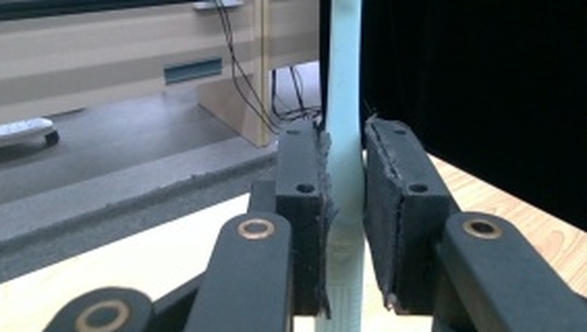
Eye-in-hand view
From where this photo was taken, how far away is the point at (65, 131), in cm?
188.6
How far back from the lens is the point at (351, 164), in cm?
9.7
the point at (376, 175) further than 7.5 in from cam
No.
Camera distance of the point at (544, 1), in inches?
41.3
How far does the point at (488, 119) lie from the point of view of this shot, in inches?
50.5
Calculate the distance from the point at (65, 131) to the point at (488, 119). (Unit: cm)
163.5
